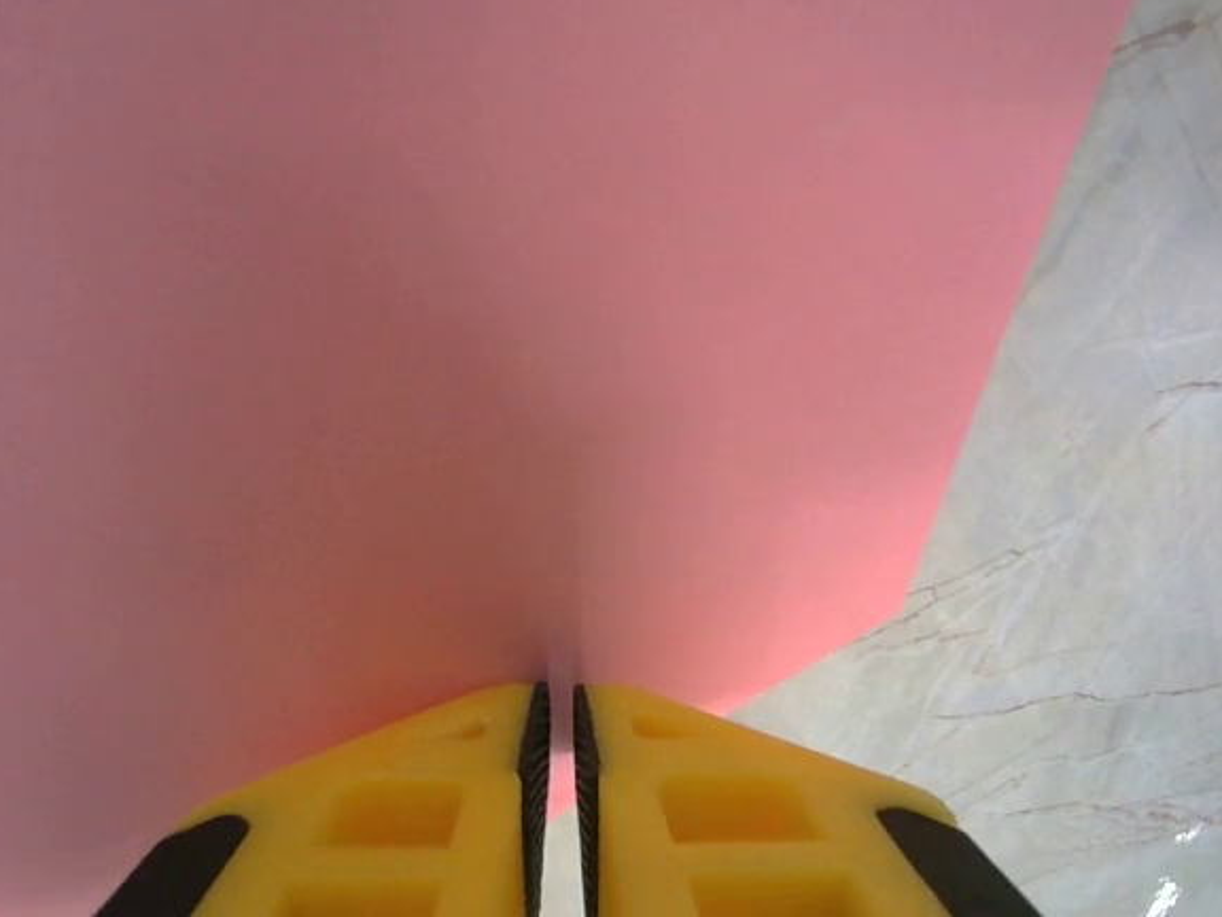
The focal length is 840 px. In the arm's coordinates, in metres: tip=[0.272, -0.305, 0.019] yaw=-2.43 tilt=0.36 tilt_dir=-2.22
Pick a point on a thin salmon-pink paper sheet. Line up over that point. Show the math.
Thin salmon-pink paper sheet: at (425, 300)
Spot straight below the gripper: (555, 717)
Gap right in the picture ~ -0.011 m
Gap up in the picture ~ 0.049 m
Picture right, in the arm's axes = (cos(yaw), sin(yaw)) = (cos(-2.43), sin(-2.43)) = (-0.757, -0.653)
Picture up, in the arm's axes = (-sin(yaw), cos(yaw)) = (0.653, -0.757)
Move = gap right * picture right + gap up * picture up = -0.011 * (-0.757, -0.653) + 0.049 * (0.653, -0.757) = (0.040, -0.030) m
Target = tip + move = (0.272, -0.305) + (0.040, -0.030) = (0.312, -0.335) m
Length of the move = sqrt(0.040**2 + (-0.030)**2) = 0.050 m
Lined up before the move (within 0.02 m)? 0.050 >= 0.02, so no
